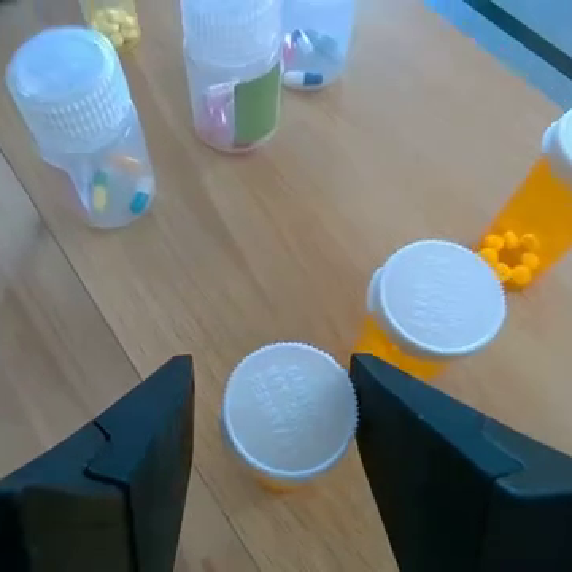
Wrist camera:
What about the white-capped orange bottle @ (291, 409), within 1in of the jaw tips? Yes.
